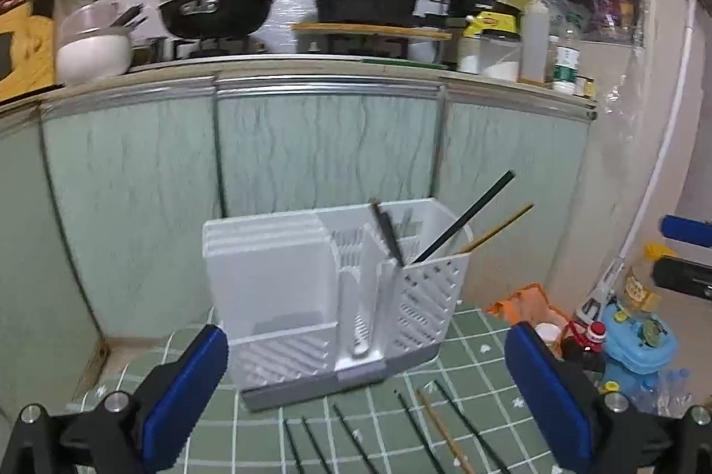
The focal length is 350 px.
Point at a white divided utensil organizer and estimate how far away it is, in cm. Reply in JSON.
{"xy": [317, 312], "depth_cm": 30.9}
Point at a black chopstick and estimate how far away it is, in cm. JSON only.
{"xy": [501, 183], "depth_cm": 31.2}
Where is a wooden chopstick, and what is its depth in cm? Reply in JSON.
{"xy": [441, 428], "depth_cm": 31.8}
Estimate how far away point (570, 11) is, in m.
0.80
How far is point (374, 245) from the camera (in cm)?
34.0
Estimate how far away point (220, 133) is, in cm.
62.6
